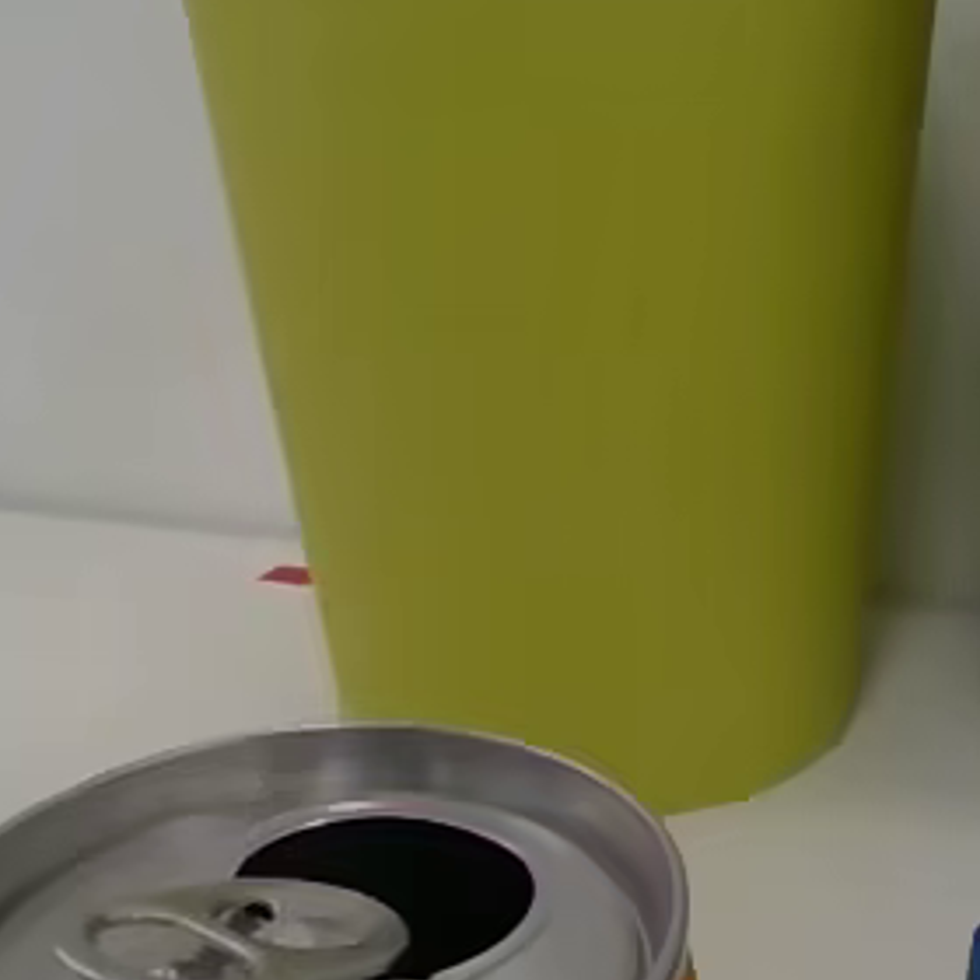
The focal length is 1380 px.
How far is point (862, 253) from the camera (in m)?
0.328
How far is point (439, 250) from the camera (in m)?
0.309
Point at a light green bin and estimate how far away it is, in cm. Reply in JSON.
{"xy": [575, 278], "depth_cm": 30.5}
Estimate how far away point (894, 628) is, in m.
0.472
